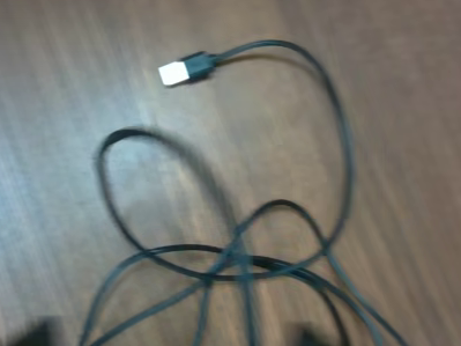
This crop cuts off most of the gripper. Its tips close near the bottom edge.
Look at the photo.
what's the forward distance to the white-tipped plug seen at column 179, row 73 from the fingertips along the gripper's pointing direction
Tell me briefly.
Answer:
18.4 centimeters or so.
wrist view, how much up or down to line the jaws with the white-tipped plug seen at column 179, row 73? Tell me briefly.
Answer:
Jog 4.2 centimeters up.
